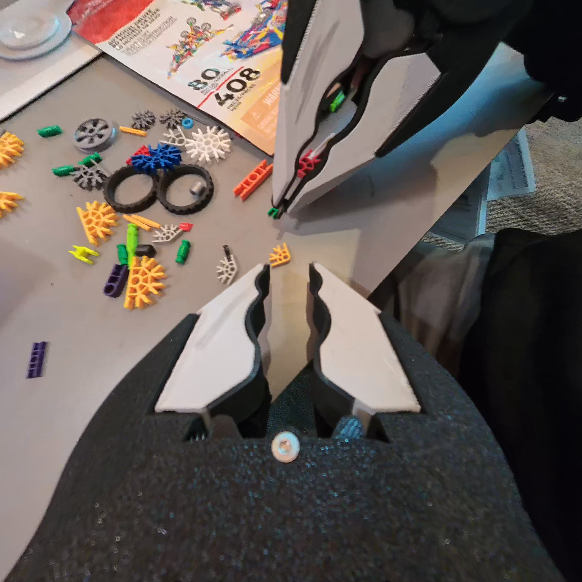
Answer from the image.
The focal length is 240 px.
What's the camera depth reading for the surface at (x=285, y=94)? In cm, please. 12 cm
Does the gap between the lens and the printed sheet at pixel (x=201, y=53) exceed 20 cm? yes
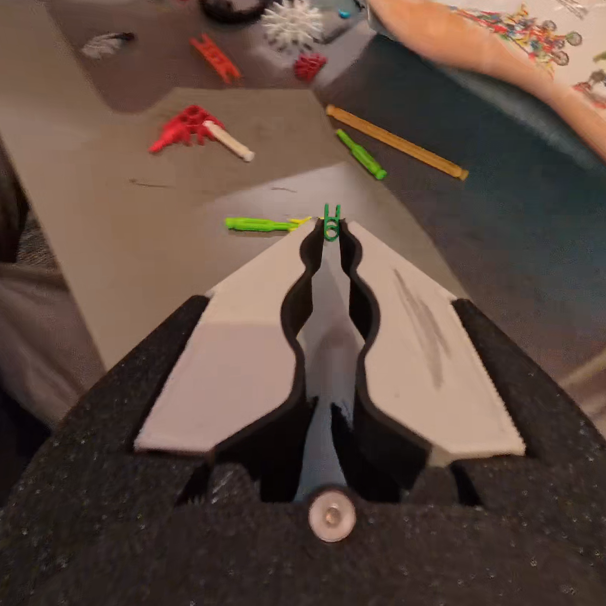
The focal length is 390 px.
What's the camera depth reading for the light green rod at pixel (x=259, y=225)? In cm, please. 20 cm
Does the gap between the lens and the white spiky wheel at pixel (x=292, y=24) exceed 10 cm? yes
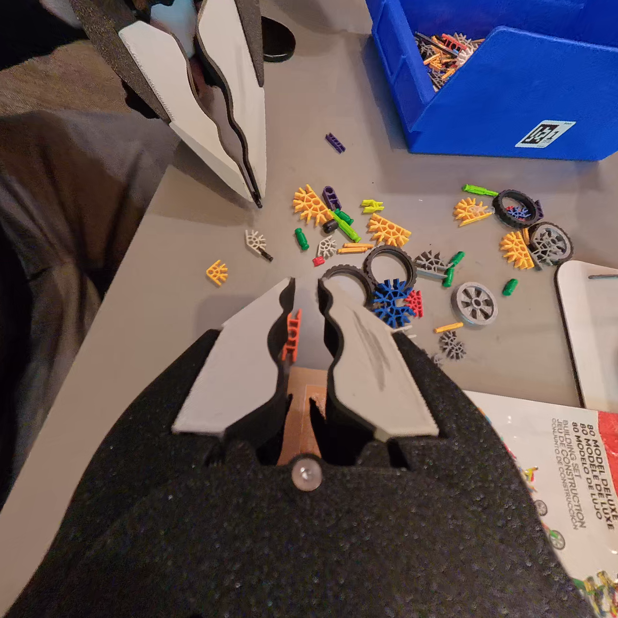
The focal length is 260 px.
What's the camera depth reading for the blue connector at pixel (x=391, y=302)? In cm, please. 20 cm
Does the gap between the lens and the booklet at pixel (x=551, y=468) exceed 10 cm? yes
